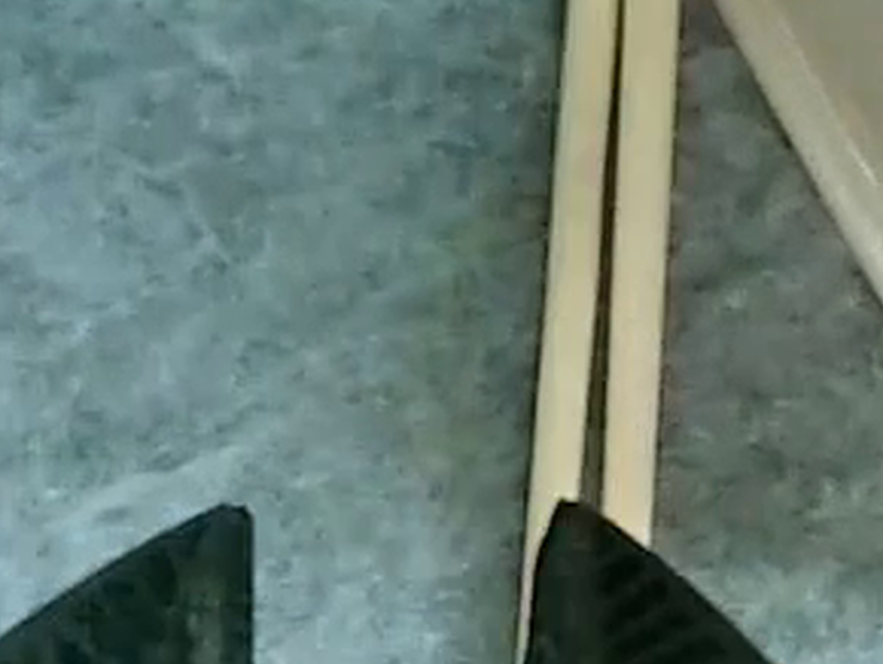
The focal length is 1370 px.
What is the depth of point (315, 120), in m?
0.150
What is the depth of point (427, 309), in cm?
15.6
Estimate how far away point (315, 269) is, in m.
0.153
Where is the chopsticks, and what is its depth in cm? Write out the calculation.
Pixel: (625, 10)
Edges: (558, 110), (674, 118)
Size in pixels = sqrt((674 - 558)^2 + (118 - 110)^2) = 116 px
Physical size ≈ 1.3 cm
Depth = focal length * physical size / size in pixels = 1370 * 1.3 / 116 = 15.4 cm
